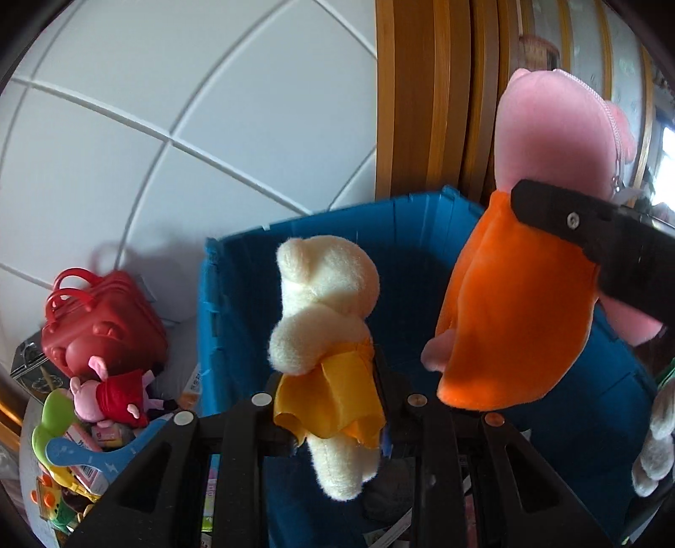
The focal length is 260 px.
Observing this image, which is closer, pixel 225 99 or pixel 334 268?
pixel 334 268

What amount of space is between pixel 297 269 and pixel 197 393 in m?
0.451

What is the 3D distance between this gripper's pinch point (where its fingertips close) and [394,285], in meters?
0.392

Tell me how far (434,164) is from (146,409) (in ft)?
2.616

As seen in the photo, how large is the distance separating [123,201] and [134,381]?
341 millimetres

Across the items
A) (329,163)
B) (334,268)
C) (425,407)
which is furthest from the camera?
(329,163)

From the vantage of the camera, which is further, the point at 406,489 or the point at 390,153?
the point at 390,153

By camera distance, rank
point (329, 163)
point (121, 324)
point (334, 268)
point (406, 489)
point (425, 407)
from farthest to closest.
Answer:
point (329, 163) → point (121, 324) → point (406, 489) → point (334, 268) → point (425, 407)

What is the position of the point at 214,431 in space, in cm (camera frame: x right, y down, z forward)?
(-3.8, 4.5, 6.5)

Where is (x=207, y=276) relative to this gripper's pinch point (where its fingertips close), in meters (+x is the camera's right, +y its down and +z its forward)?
(-0.124, -0.044, 0.100)

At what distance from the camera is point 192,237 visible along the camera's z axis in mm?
499

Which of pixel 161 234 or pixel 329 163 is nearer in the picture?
pixel 161 234

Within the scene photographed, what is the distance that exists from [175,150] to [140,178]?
0.090 m

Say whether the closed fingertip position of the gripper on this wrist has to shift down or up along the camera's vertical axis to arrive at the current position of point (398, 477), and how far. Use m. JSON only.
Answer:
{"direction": "down", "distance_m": 0.227}

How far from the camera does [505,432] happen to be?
0.057 meters

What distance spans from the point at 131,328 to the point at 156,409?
15.7 cm

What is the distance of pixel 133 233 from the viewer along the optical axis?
415 mm

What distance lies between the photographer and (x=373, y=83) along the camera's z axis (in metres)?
0.467

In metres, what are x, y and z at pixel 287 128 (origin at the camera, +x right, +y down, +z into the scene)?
(-0.100, -0.325, 0.462)

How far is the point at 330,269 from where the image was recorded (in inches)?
3.94

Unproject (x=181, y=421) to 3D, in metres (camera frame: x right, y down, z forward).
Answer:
(-0.048, 0.042, 0.062)

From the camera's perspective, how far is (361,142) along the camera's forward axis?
560 millimetres

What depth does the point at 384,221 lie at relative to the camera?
41.2 centimetres

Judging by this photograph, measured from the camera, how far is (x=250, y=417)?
6.9cm

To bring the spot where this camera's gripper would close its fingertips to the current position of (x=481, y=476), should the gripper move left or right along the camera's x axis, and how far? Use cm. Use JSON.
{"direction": "right", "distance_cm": 4.1}

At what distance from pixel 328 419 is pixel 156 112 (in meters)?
0.534

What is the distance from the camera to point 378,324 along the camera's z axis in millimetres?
546
